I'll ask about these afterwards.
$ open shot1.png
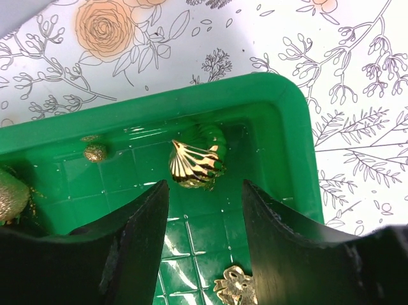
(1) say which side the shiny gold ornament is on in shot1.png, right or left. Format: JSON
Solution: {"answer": "left"}
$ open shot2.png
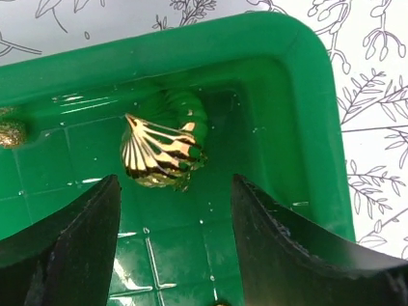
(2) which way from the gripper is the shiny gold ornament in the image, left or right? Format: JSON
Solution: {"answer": "left"}
